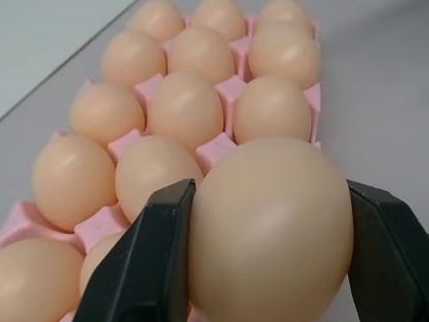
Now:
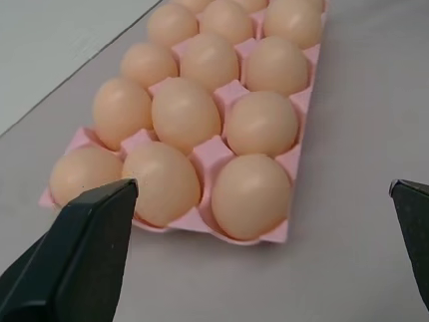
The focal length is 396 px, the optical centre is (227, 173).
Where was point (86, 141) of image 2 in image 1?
[25, 223]
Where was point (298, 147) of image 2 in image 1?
hidden
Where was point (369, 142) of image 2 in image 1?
hidden
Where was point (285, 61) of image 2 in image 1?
[285, 108]
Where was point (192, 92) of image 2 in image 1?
[169, 155]
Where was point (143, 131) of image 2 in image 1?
[105, 209]
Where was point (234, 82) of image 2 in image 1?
[221, 136]
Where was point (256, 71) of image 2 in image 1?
[250, 121]
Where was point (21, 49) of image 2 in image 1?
out of view
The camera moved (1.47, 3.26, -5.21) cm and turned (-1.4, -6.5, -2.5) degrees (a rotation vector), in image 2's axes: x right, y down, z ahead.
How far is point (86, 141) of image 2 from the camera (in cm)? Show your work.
Same point in image 1: (25, 223)
Lens distortion: small
Corrected for the turn = (25, 223) rotated by (1.4, 6.5, 2.5) degrees = (77, 204)
Disparity in y = 204 - 141 = 63 px
Pixels from centre = 204 - 173 = 31 px
Depth = (focal length * move down - pixels from centre * move ahead) / disparity = (396 * 3.26 - 31 * (-5.21)) / 63 = (1290.96 - (-161.51)) / 63 = 1452.47 / 63 = 23.1 cm
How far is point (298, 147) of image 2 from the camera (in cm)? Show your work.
Same point in image 1: hidden, so can't triangulate
Estimated depth ≈ 20.3 cm
